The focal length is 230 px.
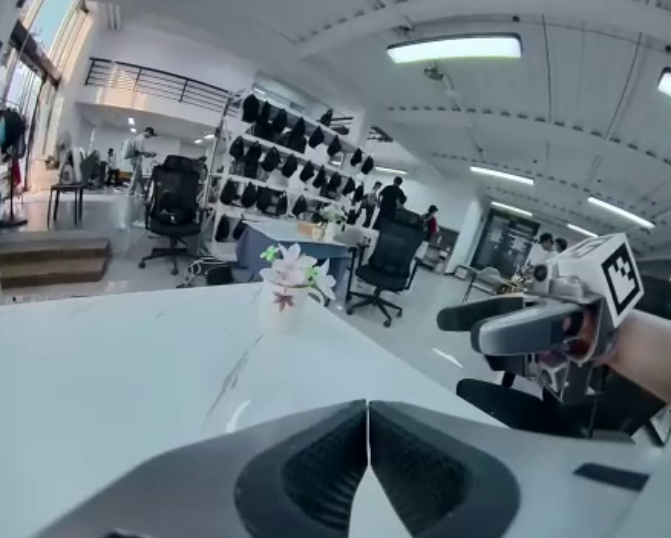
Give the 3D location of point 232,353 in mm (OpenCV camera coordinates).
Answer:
(-153, 121, 315)

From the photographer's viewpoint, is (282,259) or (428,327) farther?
(428,327)

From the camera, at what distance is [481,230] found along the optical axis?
15.603 feet

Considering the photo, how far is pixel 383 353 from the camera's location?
40.6 cm

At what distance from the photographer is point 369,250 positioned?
8.869 feet

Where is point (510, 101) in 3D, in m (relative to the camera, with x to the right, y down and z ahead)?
(2.036, -2.094, 2.005)

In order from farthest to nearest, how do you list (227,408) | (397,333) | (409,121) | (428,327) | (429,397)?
(409,121), (428,327), (397,333), (429,397), (227,408)

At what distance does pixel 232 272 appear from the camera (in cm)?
209.8

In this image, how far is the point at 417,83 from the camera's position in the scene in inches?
99.91

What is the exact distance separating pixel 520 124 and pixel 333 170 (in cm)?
263.5

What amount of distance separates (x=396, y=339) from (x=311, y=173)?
2.157 metres

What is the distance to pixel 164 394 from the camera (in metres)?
0.215

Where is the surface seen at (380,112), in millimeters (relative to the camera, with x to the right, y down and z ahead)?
(722, -2749, 3595)

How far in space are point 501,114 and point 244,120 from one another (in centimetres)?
315.9

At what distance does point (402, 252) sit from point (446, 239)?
296.4cm

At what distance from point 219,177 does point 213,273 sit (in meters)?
1.164

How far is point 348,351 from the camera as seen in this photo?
39.0cm

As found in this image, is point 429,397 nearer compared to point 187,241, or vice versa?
point 429,397

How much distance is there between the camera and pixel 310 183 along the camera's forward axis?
287.4 cm

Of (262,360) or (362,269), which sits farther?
(362,269)

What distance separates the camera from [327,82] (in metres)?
2.895

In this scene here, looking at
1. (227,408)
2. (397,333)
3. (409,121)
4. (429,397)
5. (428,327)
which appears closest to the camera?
(227,408)

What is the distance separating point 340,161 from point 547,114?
9.087ft
